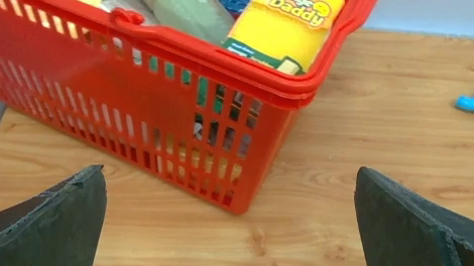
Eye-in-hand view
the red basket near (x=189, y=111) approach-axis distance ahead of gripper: 16.7 cm.
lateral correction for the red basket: Left.
